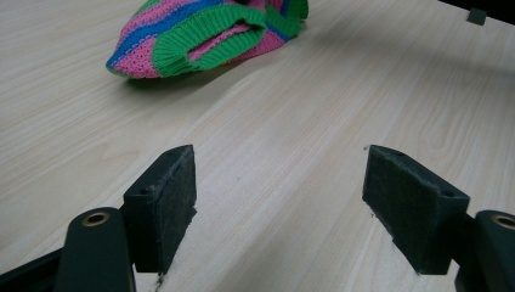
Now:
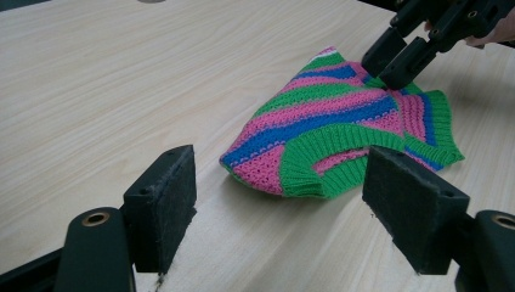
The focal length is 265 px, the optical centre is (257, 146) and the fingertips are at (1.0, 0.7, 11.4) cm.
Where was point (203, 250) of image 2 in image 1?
[194, 240]
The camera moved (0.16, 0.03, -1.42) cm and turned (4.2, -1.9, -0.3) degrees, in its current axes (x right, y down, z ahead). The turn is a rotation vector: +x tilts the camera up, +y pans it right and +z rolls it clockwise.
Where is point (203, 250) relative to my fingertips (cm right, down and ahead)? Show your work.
In image 1: (194, 240)
Lens distortion: small
Without the rotation = (194, 240) rotated by (-4.2, 1.9, 0.3) degrees = (201, 261)
Shift in y = 261 − 250 = 11 px
Pixels from centre = 261 − 146 = 115 px
Depth = (focal length × move down − pixels from centre × move ahead) ÷ shift = (265 × 0.03 − 115 × (-1.42)) ÷ 11 = (7.95 − (-163.3)) ÷ 11 = 171.25 ÷ 11 = 15.6 cm
Right of the camera = (x − centre x) × depth ÷ focal length = (203 − 257) × 15.6 ÷ 265 = -3.2 cm
Down from the camera = (y − centre y) × depth ÷ focal length = (250 − 146) × 15.6 ÷ 265 = 6.1 cm
From the fingertips = (right, down, depth) − fingertips = (-3.2, 6.1, 15.6) − (1.0, 0.7, 11.4) = (-4.2, 5.4, 4.2) cm
Between the fingers? no
